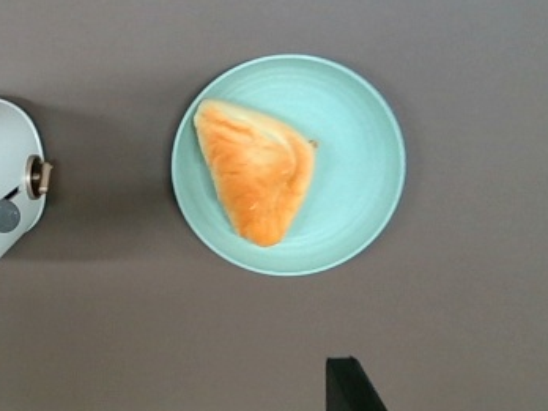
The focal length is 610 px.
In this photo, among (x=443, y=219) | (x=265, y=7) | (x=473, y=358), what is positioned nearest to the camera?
(x=265, y=7)

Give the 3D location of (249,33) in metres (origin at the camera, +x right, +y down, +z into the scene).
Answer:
(-0.021, -0.146, 0.508)

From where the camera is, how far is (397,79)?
1.726ft

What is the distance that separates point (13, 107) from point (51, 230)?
0.125m

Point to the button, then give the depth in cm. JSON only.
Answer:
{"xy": [2, 214], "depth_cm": 40.5}

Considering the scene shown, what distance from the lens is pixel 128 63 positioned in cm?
51.3

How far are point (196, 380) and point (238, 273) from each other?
0.408 ft

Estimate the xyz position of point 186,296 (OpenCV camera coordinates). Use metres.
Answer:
(-0.085, 0.087, 0.587)

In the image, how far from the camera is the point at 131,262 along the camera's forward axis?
57.4 cm

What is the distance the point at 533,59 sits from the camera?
0.526 m

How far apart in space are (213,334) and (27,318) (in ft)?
0.611

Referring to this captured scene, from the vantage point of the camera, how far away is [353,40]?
1.686ft

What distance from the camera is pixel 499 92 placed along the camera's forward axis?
534 mm

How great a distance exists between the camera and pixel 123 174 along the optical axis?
54.6 cm

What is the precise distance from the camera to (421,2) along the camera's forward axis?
50.6 cm

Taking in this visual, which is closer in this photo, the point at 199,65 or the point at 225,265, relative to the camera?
the point at 199,65

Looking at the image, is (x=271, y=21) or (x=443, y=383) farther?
(x=443, y=383)

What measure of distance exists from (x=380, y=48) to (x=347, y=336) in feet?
0.891
